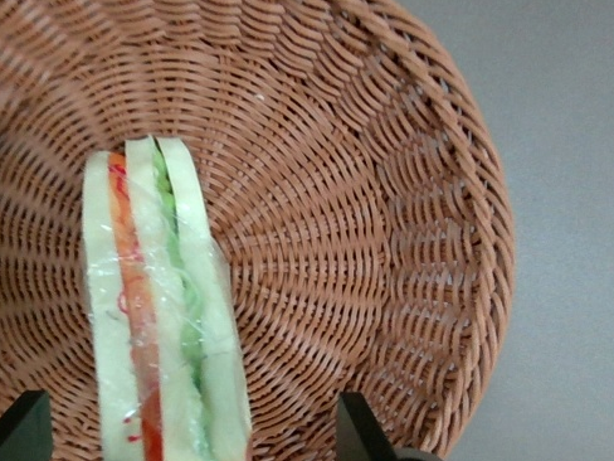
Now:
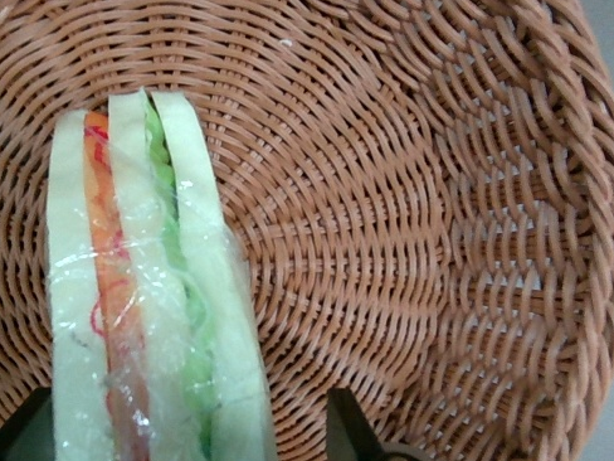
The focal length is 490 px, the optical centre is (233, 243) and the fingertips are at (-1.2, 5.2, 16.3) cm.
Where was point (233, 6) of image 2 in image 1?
[219, 70]
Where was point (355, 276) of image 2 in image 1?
[314, 275]
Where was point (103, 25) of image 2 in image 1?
[120, 85]
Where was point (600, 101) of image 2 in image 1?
[482, 148]
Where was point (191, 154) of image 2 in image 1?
[187, 185]
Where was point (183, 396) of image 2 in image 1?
[181, 350]
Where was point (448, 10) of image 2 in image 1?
[375, 78]
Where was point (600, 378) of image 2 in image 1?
[490, 349]
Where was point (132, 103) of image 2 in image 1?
[143, 147]
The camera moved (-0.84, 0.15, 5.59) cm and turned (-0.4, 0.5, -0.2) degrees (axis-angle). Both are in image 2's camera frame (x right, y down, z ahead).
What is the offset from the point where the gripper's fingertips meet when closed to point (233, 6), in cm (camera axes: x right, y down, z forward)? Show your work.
Same point in image 1: (219, 70)
Lens distortion: small
With the camera's turn undone = (219, 70) rotated by (0.4, -0.5, 0.2) degrees = (215, 66)
Disparity in y = 66 − 6 = 60 px
Pixels from centre = 66 − 243 = -177 px
Depth = (focal length × move down − pixels from centre × move ahead) / disparity = (490 × 0.15 − (-177) × 5.59) / 60 = (73.5 − (-989.43)) / 60 = 1062.93 / 60 = 17.7 cm
Right of the camera = (x − centre x) × depth / focal length = (233 − 233) × 17.7 / 490 = 0.0 cm
Down from the camera = (y − centre y) × depth / focal length = (6 − 243) × 17.7 / 490 = -8.6 cm
From the fingertips = (right, down, depth) − fingertips = (0.0, -8.6, 17.7) − (-1.2, 5.2, 16.3) = (1.2, -13.8, 1.4) cm
Would closing now pinch that exact spot? no
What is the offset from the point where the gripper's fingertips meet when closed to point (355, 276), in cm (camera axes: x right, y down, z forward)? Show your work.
Same point in image 1: (314, 275)
Lens distortion: small
With the camera's turn undone = (314, 275) rotated by (0.4, -0.5, 0.2) degrees = (309, 272)
Disparity in x = 309 − 355 = -46 px
Pixels from centre = 309 − 233 = 76 px
Depth = (focal length × move right − pixels from centre × move ahead) / disparity = (490 × (-0.84) − 76 × 5.59) / (-46) = (-411.6 − 424.84) / (-46) = -836.44 / (-46) = 18.2 cm
Right of the camera = (x − centre x) × depth / focal length = (355 − 233) × 18.2 / 490 = 4.5 cm
Down from the camera = (y − centre y) × depth / focal length = (276 − 243) × 18.2 / 490 = 1.2 cm
From the fingertips = (right, down, depth) − fingertips = (4.5, 1.2, 18.2) − (-1.2, 5.2, 16.3) = (5.7, -4.0, 1.9) cm
Would closing now pinch that exact spot? no
